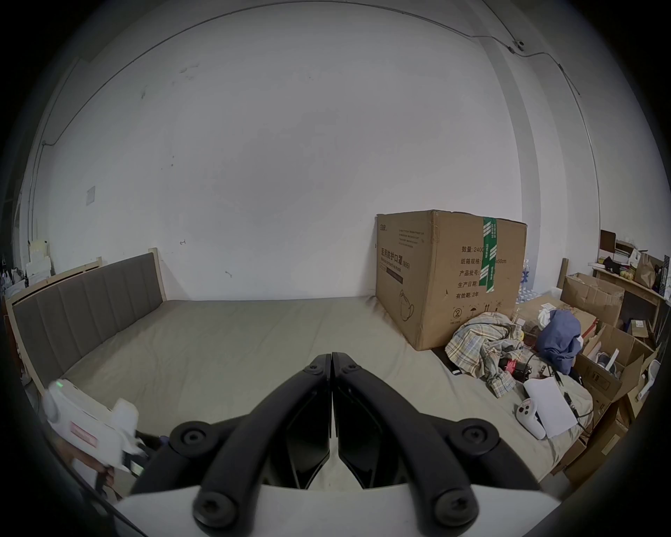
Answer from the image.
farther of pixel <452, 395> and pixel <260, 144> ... pixel <260, 144>
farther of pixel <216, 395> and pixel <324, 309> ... pixel <324, 309>
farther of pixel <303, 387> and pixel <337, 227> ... pixel <337, 227>
